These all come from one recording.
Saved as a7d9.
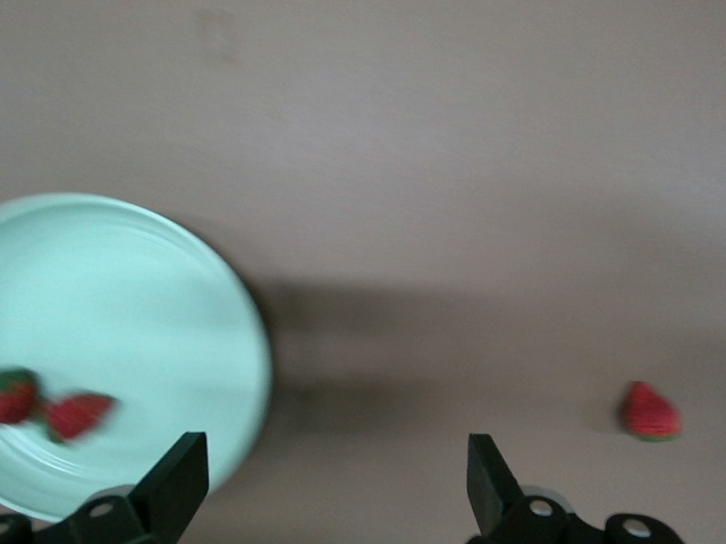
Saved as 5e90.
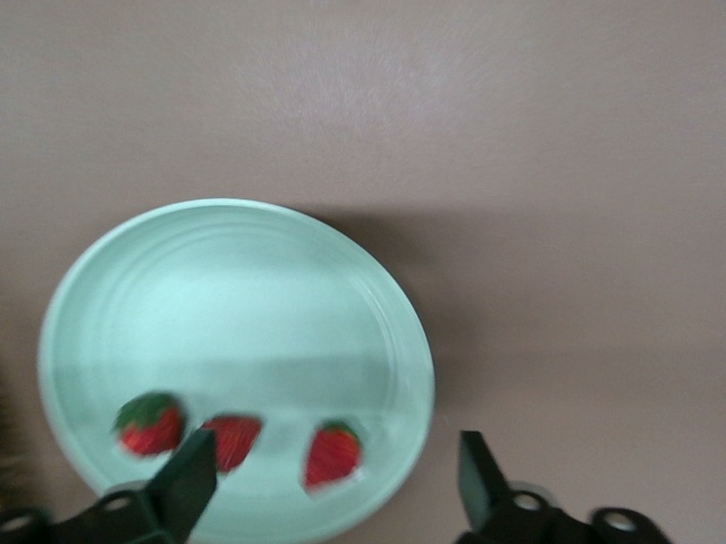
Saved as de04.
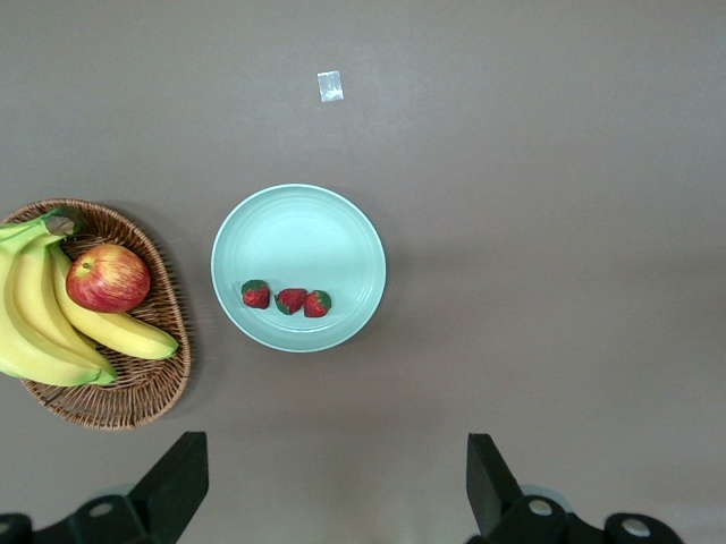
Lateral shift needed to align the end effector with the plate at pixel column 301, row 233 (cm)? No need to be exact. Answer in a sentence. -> I need to move sideways to line up with the plate at pixel column 301, row 233, and the move is 7 centimeters to the left.
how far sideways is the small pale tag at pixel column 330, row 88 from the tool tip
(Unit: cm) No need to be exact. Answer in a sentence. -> Relative to the jaws, the side-to-side position of the small pale tag at pixel column 330, row 88 is 3 centimeters to the left.
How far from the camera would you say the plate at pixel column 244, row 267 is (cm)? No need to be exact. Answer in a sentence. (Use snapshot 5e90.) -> The plate at pixel column 244, row 267 has a depth from the camera of 23 centimeters.
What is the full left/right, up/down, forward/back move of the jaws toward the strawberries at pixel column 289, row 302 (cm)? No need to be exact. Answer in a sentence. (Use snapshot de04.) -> My fingers reach the strawberries at pixel column 289, row 302 once I move 8 centimeters to the left, 0 centimeters up and 35 centimeters forward.
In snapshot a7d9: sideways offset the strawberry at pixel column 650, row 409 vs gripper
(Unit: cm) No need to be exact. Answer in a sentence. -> The arm's lateral step to align the jaws with the strawberry at pixel column 650, row 409 is 20 centimeters to the right.
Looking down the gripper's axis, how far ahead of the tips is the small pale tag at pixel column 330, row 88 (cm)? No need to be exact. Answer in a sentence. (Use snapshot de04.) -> The small pale tag at pixel column 330, row 88 lies ahead of the gripper tips, along the gripper axis, by 34 centimeters.
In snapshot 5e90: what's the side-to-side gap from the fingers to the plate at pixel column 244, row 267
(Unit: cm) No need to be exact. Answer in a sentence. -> Compared with the fingertips, the plate at pixel column 244, row 267 sits off to the side by 5 centimeters to the left.
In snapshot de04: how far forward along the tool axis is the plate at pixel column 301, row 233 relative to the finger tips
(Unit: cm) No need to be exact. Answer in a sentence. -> Moving straight along its axis, the tool tip reaches the level of the plate at pixel column 301, row 233 after 36 centimeters.
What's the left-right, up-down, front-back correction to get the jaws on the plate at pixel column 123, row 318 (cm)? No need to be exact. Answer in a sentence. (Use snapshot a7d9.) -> Your fingertips get to the plate at pixel column 123, row 318 if you move the hand 14 centimeters to the left, 3 centimeters up and 11 centimeters forward.
